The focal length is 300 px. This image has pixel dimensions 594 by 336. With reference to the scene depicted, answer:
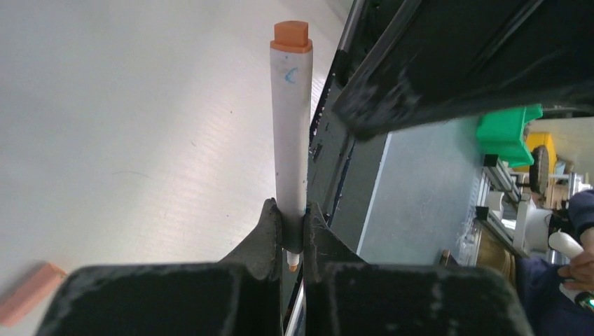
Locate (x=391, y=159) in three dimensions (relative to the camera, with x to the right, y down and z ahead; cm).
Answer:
(12.3, -1.2, 39.7)

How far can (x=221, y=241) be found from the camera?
236 mm

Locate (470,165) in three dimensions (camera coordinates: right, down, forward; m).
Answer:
(0.349, -0.007, 0.608)

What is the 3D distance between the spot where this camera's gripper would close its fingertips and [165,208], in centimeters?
10.6

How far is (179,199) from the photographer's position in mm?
211

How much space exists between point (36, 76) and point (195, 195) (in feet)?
0.36

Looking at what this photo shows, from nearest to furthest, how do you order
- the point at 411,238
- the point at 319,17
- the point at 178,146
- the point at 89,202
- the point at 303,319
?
the point at 303,319
the point at 89,202
the point at 178,146
the point at 319,17
the point at 411,238

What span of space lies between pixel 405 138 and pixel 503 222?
1.702ft

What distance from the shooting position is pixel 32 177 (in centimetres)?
15.7

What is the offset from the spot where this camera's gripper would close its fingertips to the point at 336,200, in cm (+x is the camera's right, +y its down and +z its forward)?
(4.2, 1.6, 17.3)

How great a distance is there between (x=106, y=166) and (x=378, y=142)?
28.7cm

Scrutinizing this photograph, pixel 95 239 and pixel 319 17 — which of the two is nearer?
pixel 95 239

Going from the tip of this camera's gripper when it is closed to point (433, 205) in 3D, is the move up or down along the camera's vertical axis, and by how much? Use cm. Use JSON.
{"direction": "down", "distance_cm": 4.2}

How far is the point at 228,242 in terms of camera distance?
240 mm

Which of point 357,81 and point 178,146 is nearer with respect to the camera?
point 357,81

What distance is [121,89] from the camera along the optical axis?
0.601 feet

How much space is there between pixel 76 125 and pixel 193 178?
0.08 metres

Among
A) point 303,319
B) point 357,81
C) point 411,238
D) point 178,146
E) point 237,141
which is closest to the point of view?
point 303,319

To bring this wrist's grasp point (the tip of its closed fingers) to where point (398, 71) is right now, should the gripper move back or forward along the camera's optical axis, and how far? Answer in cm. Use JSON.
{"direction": "back", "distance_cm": 6.7}

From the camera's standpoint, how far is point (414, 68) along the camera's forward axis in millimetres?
81

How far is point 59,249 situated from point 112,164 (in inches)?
2.13

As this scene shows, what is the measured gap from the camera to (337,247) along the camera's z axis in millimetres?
88

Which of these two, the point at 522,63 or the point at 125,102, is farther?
the point at 125,102

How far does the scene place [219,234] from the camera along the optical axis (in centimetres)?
23.4

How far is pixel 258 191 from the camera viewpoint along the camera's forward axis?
258mm

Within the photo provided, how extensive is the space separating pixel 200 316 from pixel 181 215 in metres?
0.20

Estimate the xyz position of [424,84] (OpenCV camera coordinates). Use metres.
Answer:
(0.034, -0.023, 0.081)
